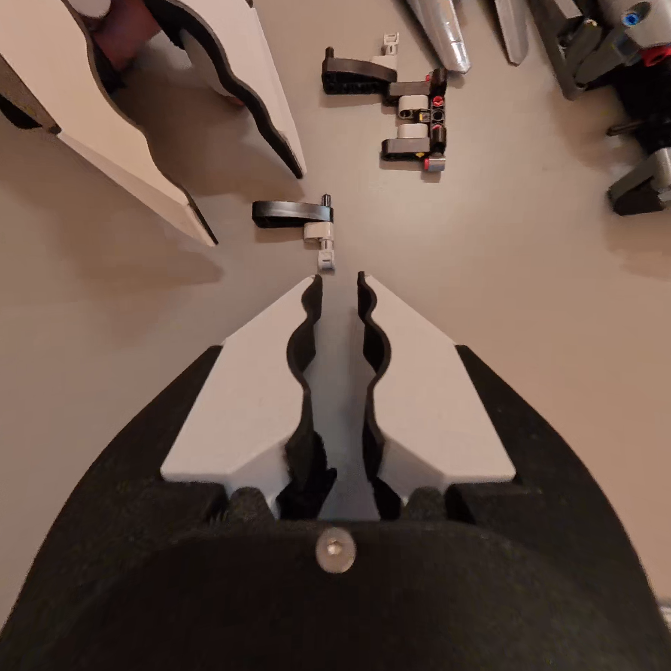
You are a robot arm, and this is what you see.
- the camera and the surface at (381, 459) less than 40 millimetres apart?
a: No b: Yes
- a: No
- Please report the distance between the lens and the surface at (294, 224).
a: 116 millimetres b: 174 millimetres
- b: 174 millimetres
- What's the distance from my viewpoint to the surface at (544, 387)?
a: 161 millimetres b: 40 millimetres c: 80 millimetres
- a: 161 millimetres
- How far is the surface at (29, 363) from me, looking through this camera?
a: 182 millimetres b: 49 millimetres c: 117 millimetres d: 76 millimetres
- a: 182 millimetres
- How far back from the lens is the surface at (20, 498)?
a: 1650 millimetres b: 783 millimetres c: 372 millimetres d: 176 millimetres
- d: 176 millimetres
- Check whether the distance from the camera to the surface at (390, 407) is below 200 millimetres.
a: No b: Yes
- b: Yes
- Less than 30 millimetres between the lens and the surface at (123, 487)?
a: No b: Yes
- a: No
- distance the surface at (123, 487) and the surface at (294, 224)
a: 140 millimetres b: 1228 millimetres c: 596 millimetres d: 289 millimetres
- a: 140 millimetres
